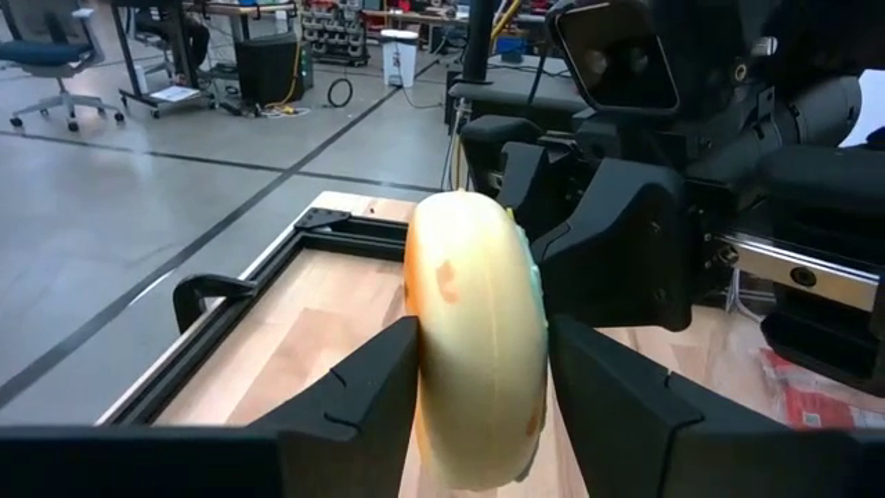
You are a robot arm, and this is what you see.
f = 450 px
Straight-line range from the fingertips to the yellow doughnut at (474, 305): 1.1cm.
